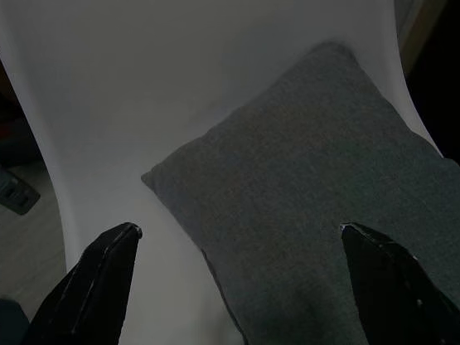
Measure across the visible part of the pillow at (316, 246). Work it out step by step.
Real size ≈ 23.0 cm
Edge pixels: (229, 311), (439, 157)
Size in the image = √((439 - 229)² + (311 - 157)²) = 260 px
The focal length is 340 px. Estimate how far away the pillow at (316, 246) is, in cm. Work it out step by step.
Distance from the camera = focal length × real size / size in the image = 340 × 23.0 / 260 = 30.1 cm
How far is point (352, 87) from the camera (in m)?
0.333
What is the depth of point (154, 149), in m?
0.427
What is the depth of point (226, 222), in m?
0.333
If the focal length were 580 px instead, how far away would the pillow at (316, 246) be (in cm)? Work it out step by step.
Distance from the camera = focal length × real size / size in the image = 580 × 23.0 / 260 = 51.3 cm
